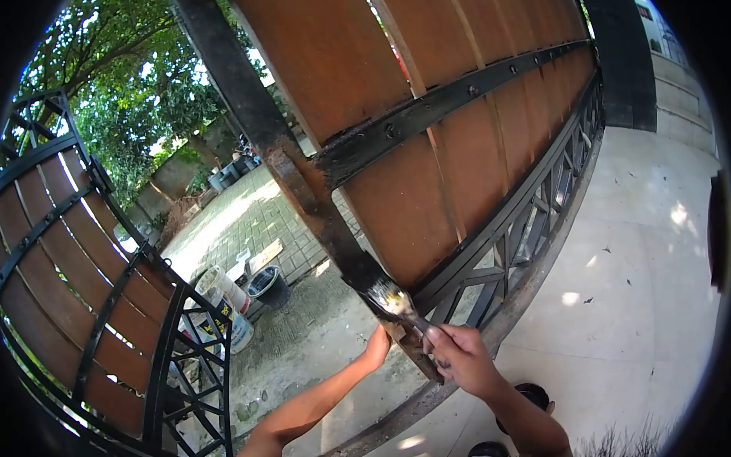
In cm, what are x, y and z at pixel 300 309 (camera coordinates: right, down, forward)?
(-37.7, 47.3, 132.6)

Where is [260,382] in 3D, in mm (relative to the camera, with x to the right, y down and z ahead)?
(-523, 772, 948)

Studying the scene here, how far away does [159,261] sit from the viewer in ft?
2.660

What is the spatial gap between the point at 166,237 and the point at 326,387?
1020.4 cm

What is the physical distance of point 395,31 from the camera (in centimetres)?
23.1

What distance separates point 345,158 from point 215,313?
4.414 feet

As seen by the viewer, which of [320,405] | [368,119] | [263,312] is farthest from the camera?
[263,312]

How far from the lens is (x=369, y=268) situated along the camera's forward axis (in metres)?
0.290

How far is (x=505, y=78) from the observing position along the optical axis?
33.0 centimetres

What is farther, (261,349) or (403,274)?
(261,349)

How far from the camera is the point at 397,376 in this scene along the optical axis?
67.9cm

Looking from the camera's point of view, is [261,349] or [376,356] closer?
[376,356]

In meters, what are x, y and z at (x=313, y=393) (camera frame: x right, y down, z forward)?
(-0.091, 0.295, 0.353)

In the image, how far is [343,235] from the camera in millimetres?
269

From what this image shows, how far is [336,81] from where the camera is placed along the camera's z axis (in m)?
0.219

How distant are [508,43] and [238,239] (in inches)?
126.35

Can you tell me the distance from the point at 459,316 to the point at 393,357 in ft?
0.882

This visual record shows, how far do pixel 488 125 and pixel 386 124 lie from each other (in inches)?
9.57

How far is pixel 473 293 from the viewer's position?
2.686ft

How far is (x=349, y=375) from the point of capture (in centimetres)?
39.5

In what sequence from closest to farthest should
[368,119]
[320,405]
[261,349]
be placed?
[368,119] → [320,405] → [261,349]

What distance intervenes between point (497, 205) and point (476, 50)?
0.314 meters
